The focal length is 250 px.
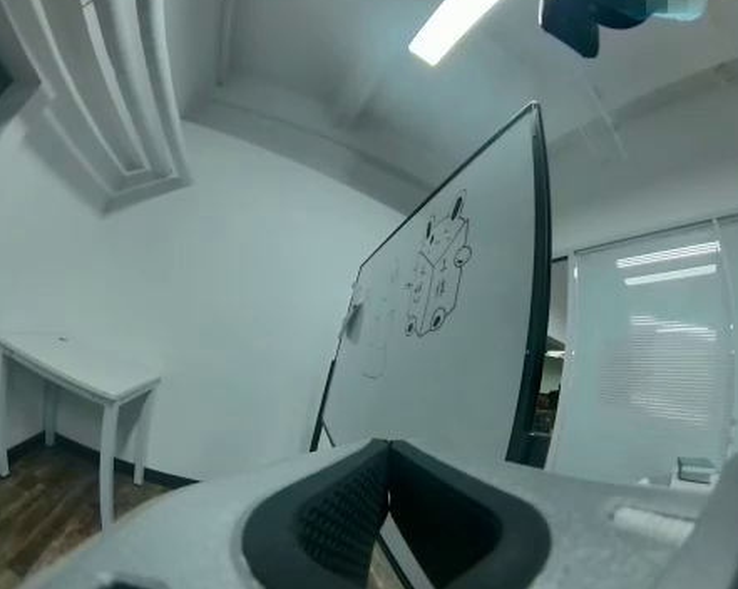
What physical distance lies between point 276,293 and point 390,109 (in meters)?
2.033

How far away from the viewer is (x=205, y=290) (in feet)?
4.881

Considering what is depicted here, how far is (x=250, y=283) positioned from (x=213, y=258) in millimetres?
298

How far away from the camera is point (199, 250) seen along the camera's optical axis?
1510mm

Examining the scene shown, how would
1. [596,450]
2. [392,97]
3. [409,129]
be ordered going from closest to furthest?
[596,450], [392,97], [409,129]

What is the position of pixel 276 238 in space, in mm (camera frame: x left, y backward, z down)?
(646, -1733, -399)

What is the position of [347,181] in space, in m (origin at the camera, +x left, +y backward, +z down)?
(0.194, -2.125, -0.983)

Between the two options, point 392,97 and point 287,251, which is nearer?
point 287,251

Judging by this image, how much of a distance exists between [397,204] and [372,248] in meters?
0.580

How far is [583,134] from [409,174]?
1.700m

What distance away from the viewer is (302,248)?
5.885 ft

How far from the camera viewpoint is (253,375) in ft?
4.989

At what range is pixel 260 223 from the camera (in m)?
1.702

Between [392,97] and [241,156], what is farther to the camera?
[392,97]

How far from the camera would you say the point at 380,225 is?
2118 mm

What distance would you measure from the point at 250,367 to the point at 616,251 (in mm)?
2715

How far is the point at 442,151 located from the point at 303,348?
7.958 feet

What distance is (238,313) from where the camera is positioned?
1549mm

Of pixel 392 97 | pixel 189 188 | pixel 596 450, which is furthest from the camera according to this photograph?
pixel 392 97

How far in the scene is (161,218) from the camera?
1432 mm

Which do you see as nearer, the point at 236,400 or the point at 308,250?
the point at 236,400

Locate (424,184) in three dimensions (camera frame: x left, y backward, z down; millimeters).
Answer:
(-556, -2495, -1144)

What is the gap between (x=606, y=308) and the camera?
1.348 meters
